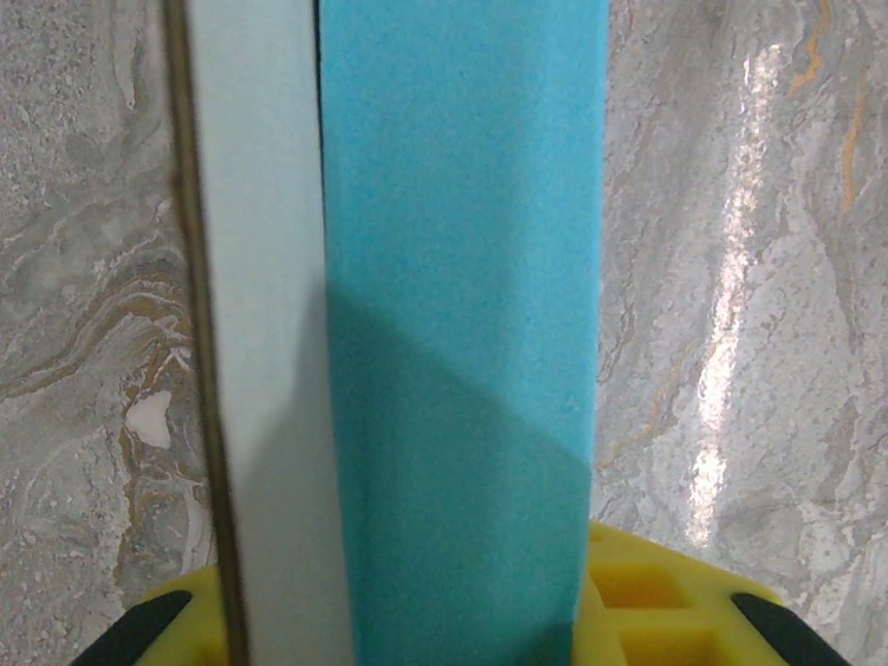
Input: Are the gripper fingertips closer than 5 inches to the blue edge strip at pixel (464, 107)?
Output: yes
